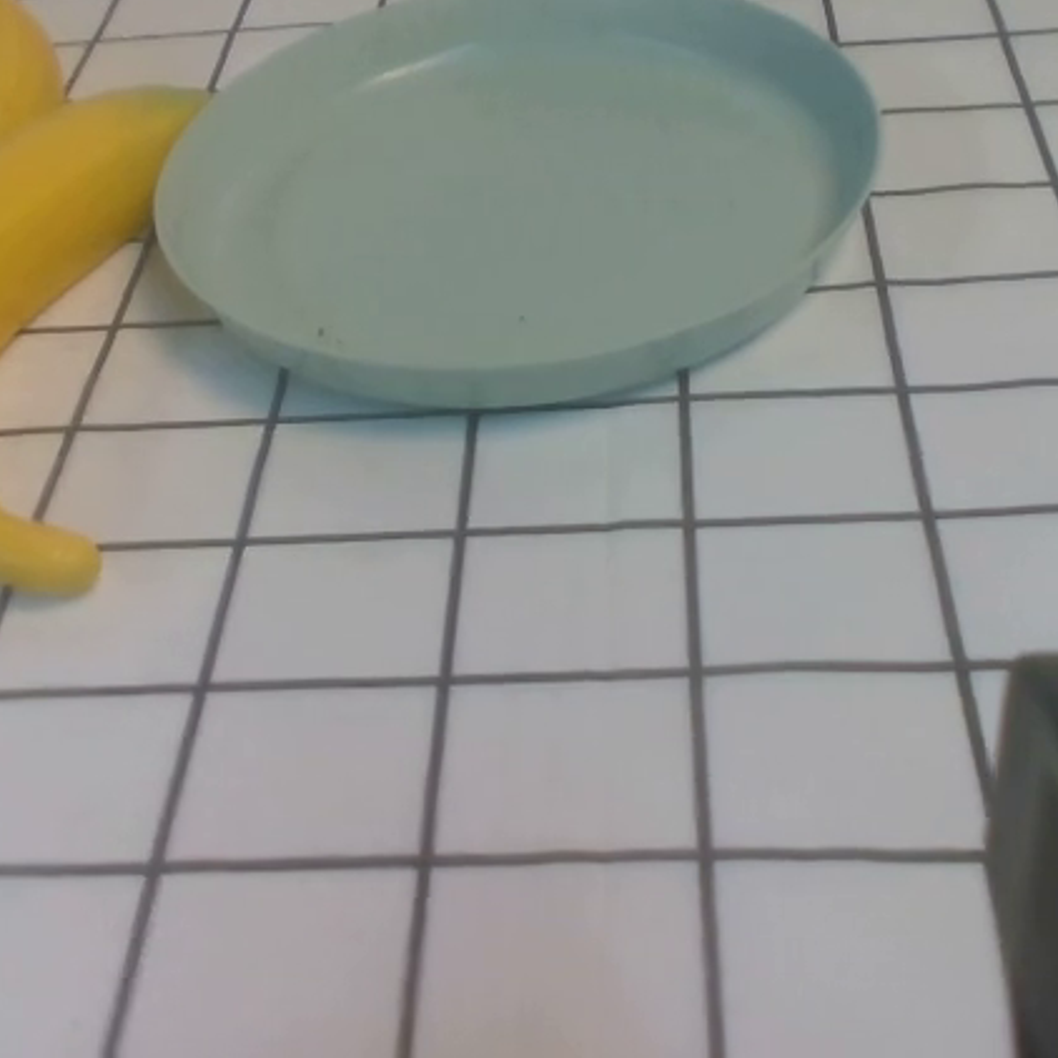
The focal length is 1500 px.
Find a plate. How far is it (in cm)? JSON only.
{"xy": [547, 191], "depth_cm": 40.5}
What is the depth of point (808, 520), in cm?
31.4
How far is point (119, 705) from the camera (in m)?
0.294
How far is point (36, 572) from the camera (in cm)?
30.9
